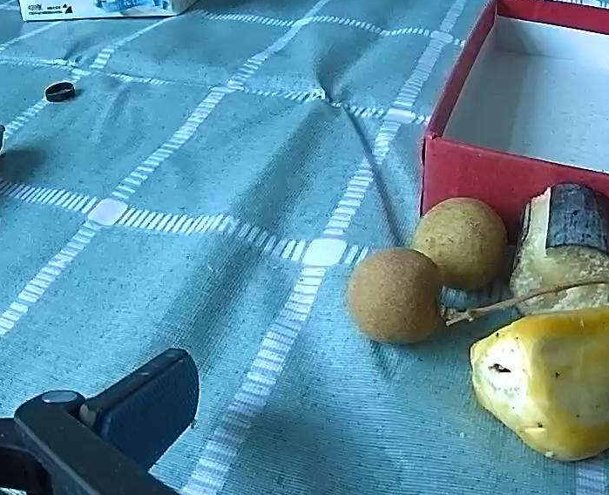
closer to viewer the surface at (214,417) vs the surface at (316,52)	The surface at (214,417).
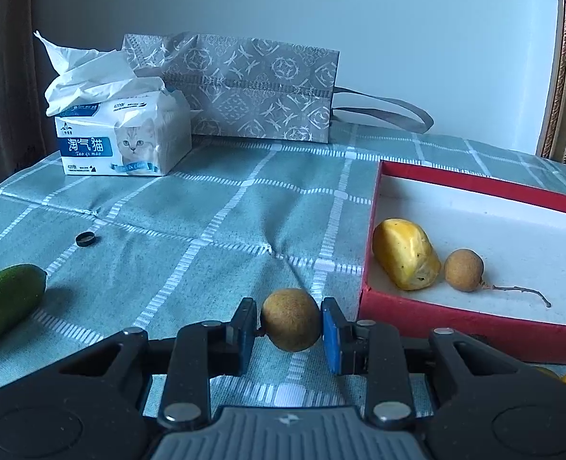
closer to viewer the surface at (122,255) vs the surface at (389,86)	The surface at (122,255).
